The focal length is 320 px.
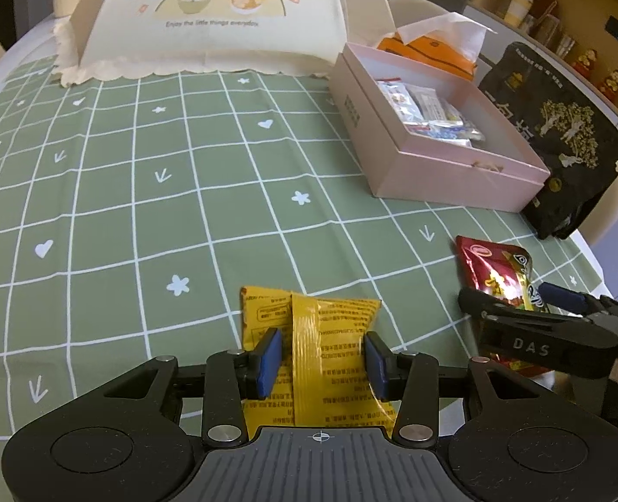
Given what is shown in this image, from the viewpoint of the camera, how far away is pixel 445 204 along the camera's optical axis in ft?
0.937

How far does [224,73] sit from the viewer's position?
1.117 feet

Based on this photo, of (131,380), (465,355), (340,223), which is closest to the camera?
(131,380)

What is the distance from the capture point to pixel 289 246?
0.703 feet

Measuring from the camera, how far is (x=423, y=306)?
0.212 m

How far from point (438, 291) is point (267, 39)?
351mm

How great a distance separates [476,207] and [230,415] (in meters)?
0.308

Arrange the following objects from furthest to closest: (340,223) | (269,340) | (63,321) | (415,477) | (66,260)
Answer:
(340,223)
(66,260)
(63,321)
(269,340)
(415,477)

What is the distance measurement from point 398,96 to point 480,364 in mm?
330

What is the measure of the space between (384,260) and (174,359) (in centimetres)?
16.8

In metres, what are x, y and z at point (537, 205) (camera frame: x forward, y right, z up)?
(0.301, 0.260, 0.054)

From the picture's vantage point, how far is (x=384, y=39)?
1.331 ft

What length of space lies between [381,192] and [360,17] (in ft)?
1.751

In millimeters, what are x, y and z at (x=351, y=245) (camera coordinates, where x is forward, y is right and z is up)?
(228, 30, 4)

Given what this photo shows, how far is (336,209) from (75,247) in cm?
19.1

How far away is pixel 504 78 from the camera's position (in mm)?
339

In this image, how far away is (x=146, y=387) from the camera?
0.261 feet

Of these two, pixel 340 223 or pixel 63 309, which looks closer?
pixel 63 309

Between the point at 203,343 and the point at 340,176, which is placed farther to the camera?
the point at 340,176

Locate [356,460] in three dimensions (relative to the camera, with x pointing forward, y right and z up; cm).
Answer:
(5.2, 0.9, -3.9)

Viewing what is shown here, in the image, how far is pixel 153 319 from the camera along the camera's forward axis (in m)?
0.164

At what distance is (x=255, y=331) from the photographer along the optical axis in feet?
0.544
